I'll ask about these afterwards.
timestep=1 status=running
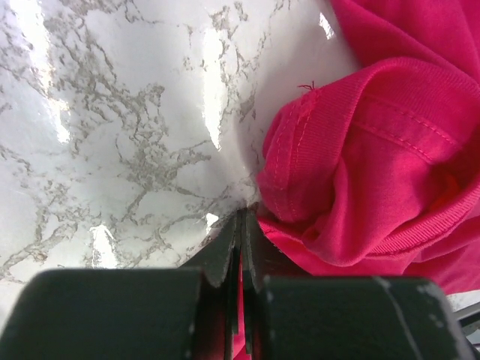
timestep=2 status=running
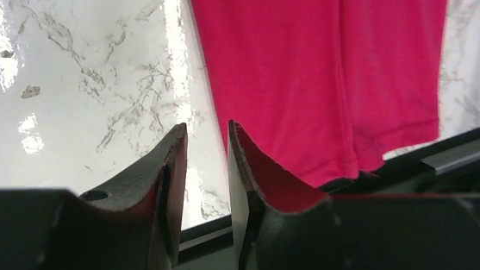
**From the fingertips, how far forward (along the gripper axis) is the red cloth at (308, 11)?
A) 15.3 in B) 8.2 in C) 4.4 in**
C

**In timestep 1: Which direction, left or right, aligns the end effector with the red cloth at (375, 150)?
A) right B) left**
A

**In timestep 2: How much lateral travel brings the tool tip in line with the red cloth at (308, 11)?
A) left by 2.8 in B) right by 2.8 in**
B

